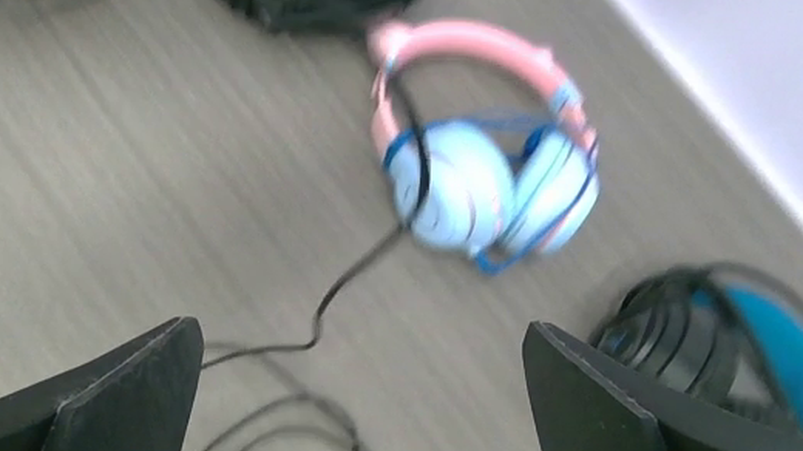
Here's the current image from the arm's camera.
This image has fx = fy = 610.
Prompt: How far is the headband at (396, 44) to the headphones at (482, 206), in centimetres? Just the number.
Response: 16.0

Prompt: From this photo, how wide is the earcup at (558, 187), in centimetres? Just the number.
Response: 5.3

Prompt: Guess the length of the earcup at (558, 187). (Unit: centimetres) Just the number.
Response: 7.8

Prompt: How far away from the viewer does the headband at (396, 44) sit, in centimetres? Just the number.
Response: 46.6

